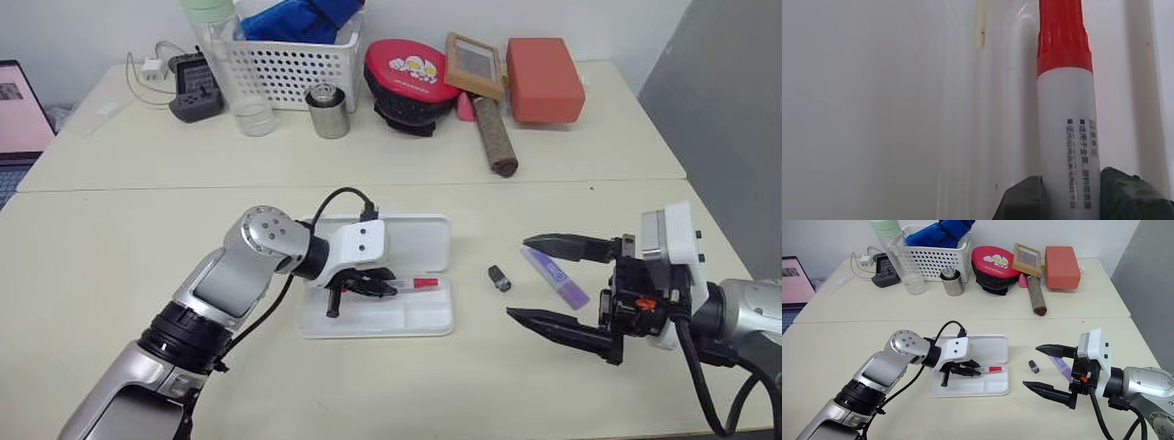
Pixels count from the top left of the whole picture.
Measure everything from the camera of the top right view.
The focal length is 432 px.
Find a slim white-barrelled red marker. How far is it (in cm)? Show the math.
Pixel: (1067, 117)
Opposite edges: (1045, 183), (1100, 181)
Apparent size = √((1100 − 1045)² + (183 − 181)²) = 55 px
True size ≈ 1.2 cm
Distance from the camera = focal length × true size / apparent size = 432 × 1.2 / 55 = 9.4 cm
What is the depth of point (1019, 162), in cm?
12.6
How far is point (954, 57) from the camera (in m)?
0.14
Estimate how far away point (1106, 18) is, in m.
0.14
